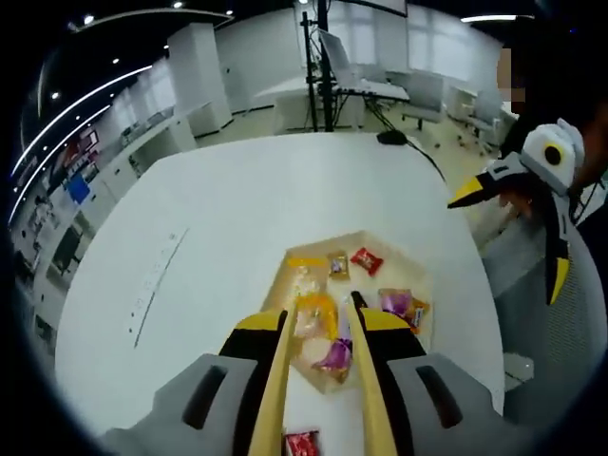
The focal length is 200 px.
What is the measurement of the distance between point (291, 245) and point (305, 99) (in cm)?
191.7

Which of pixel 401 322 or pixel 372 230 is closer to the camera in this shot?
pixel 401 322

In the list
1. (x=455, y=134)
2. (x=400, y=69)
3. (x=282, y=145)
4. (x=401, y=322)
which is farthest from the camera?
(x=400, y=69)

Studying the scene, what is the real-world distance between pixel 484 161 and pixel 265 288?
113.35 inches

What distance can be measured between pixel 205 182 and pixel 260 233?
0.299 m

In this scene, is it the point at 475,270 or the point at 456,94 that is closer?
the point at 475,270

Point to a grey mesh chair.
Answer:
(555, 342)

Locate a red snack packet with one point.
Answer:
(302, 444)

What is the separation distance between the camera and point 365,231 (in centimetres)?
28.3

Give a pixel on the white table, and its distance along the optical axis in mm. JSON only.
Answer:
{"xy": [237, 210], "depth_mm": 396}

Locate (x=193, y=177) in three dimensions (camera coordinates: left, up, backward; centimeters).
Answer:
(40.3, 15.4, -54.1)

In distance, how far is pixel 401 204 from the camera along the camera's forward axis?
364 mm

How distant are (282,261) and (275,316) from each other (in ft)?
0.560

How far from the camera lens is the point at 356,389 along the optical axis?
16.8 cm

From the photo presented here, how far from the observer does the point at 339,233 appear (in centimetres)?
32.9

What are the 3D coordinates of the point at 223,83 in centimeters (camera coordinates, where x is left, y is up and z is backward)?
(216.7, 323.2, -333.7)

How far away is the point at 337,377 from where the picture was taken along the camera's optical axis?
169mm

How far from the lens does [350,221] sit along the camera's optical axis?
34.6 centimetres

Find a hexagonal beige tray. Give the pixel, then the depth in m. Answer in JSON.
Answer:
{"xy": [384, 249], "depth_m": 0.270}

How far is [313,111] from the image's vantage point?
1459 mm

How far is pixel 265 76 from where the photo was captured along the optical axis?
130.08 inches
